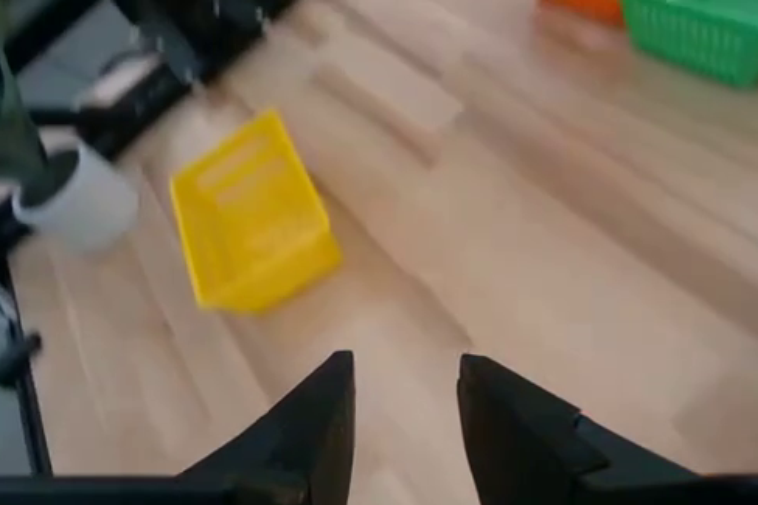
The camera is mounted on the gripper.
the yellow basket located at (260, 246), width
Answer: ~124 millimetres.
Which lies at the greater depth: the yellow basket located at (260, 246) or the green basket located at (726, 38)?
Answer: The yellow basket.
